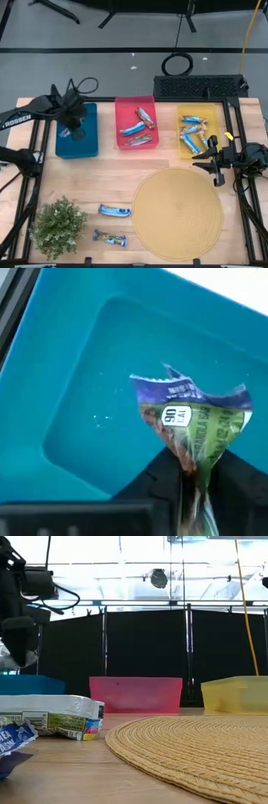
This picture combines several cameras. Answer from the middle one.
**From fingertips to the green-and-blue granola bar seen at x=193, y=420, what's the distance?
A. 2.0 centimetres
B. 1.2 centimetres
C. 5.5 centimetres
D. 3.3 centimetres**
D

